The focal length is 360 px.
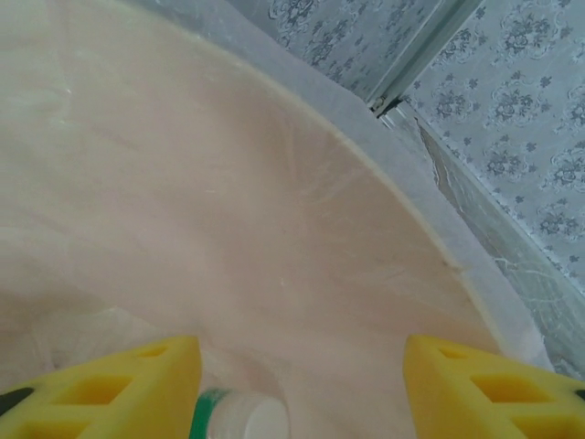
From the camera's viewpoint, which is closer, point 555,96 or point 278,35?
point 278,35

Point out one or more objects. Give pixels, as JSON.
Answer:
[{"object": "round pinkish-beige plastic tub", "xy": [274, 229]}]

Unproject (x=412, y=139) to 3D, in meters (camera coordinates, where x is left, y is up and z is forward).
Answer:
(-0.170, 0.119, 0.527)

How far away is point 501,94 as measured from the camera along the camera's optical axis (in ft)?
1.546

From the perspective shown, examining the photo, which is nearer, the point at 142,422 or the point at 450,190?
the point at 142,422

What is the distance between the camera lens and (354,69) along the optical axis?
0.411 meters

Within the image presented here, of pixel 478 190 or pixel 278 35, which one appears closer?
pixel 278 35

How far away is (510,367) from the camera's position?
71 mm

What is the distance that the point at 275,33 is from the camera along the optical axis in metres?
0.239

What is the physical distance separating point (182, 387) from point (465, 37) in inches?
20.97

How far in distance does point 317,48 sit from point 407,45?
0.242 meters

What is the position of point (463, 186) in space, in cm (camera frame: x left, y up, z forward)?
(-24.6, 5.0, 52.7)

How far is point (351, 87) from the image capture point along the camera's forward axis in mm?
462

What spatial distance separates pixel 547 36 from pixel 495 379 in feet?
1.574

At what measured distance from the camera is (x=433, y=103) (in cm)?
54.7

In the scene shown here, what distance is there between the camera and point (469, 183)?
0.533 metres

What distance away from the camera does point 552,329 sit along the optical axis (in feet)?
1.579

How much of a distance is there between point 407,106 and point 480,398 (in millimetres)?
564
